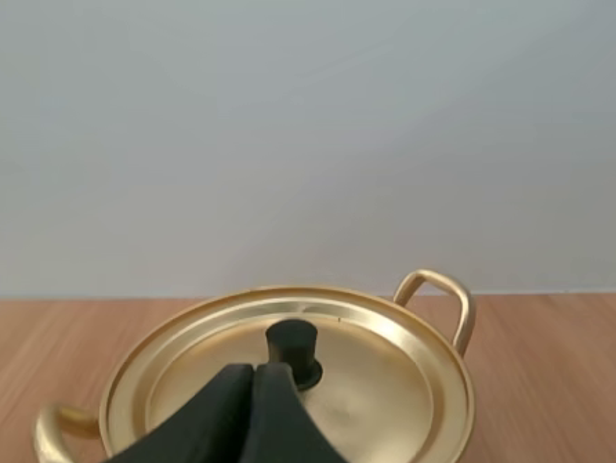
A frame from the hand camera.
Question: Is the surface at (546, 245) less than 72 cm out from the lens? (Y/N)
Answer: Y

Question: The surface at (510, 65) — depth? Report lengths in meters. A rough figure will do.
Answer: 0.37 m

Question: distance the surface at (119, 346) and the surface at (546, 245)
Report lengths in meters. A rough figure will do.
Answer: 0.34 m

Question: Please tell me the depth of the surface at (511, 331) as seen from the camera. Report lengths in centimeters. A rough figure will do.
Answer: 40 cm

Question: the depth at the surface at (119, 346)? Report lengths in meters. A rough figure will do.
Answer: 0.39 m

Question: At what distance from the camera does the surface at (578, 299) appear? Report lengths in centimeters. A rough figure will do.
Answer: 44 cm

